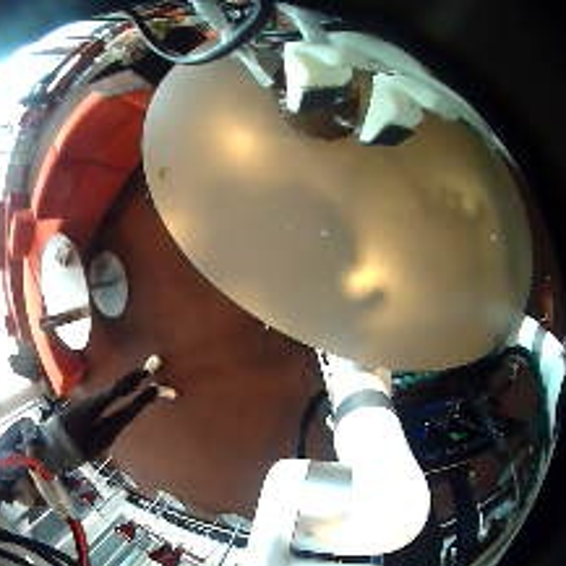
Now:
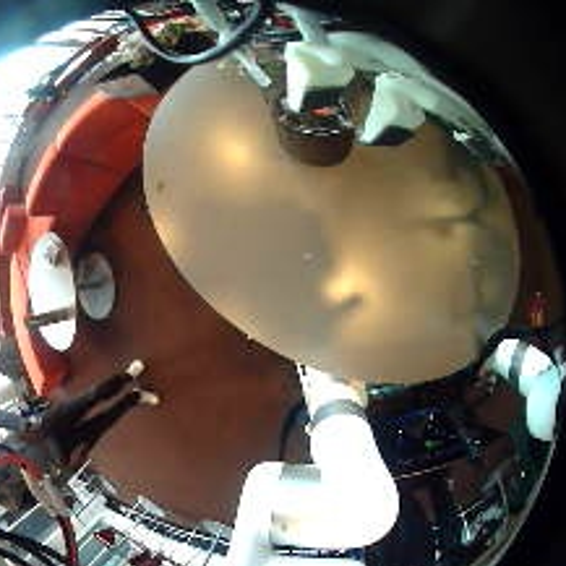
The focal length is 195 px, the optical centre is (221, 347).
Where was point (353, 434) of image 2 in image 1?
[383, 428]
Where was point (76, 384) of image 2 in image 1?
[95, 382]
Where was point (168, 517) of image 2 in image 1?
[188, 511]
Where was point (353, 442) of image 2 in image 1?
[384, 437]
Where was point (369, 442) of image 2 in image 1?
[398, 435]
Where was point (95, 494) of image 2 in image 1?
[116, 489]
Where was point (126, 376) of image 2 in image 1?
[143, 372]
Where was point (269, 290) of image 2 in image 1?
[286, 273]
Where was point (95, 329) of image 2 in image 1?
[110, 328]
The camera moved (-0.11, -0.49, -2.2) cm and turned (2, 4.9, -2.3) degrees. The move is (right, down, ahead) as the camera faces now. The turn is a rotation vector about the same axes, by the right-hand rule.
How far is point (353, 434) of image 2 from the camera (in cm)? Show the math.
In image 1: (383, 428)
Lens distortion: too large to triangulate
Depth by eye ~ 20.0 cm
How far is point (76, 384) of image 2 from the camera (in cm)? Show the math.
In image 1: (95, 382)
Lens distortion: too large to triangulate
Depth by eye ~ 220.5 cm
